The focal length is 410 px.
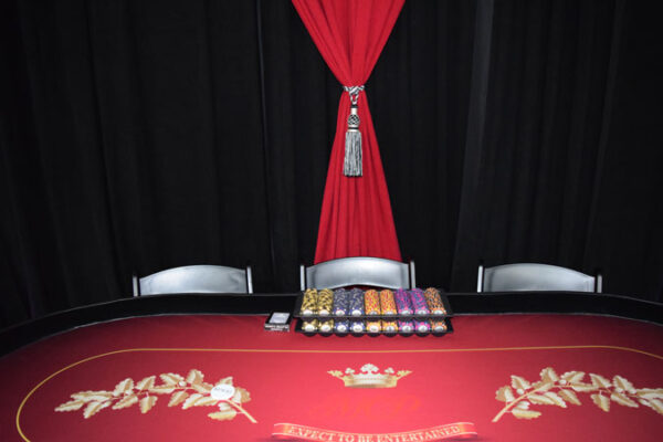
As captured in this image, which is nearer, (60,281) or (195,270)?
(195,270)

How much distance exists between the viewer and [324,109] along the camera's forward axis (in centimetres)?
270

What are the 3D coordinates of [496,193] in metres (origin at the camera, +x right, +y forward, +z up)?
(1.14, 2.79, 0.19)

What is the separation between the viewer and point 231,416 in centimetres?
95

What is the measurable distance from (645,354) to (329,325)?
0.91 metres

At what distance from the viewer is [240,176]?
2801mm

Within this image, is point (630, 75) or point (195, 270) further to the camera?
point (630, 75)

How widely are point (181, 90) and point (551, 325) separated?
2489mm

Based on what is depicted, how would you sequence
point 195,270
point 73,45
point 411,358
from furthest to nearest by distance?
point 73,45, point 195,270, point 411,358

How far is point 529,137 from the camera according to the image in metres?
2.69

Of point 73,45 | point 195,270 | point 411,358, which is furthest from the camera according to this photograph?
point 73,45

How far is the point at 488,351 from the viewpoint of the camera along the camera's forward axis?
3.86 ft

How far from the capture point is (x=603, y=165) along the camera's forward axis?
2.70 meters

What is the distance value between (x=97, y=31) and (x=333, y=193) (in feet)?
5.80

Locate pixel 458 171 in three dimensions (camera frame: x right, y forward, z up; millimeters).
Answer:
(883, 2826, 343)

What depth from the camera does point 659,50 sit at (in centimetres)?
257

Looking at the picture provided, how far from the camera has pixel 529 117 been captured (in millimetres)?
2666

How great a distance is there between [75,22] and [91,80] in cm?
34

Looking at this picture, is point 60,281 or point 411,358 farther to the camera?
point 60,281

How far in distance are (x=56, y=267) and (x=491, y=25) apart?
3208 mm

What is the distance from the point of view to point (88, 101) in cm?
259

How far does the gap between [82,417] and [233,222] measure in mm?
1961

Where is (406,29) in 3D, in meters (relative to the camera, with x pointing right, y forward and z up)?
(0.49, 2.65, 1.25)
